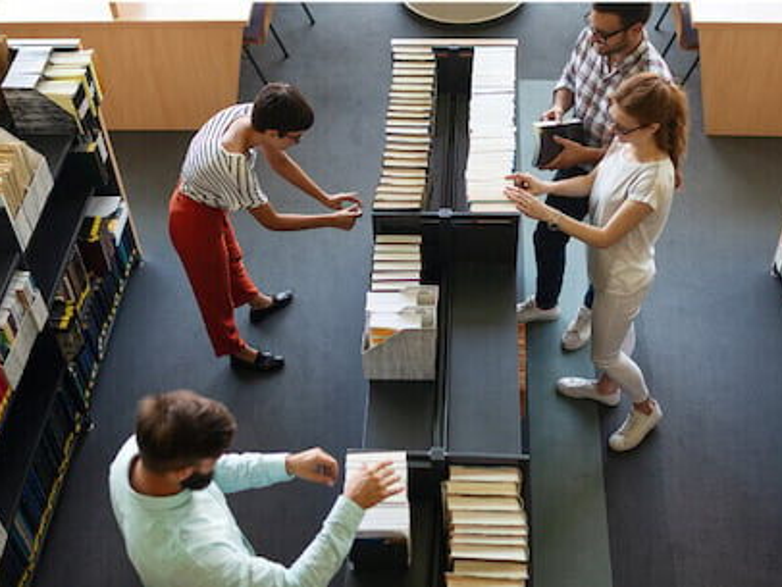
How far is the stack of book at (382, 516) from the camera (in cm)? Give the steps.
Endpoints: (374, 450), (380, 566)
Real size ≈ 37.6 cm
Apparent size = √((380 - 374)² + (566 - 450)²) = 116 px
Focal length ≈ 1010 px
Distance from the camera = focal length × real size / apparent size = 1010 × 37.6 / 116 = 327.4 cm
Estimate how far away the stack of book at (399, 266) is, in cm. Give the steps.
Endpoints: (395, 234), (395, 291)
Real size ≈ 22.9 cm
Apparent size = 291 - 234 = 57 px
Distance from the camera = focal length × real size / apparent size = 1010 × 22.9 / 57 = 405.8 cm
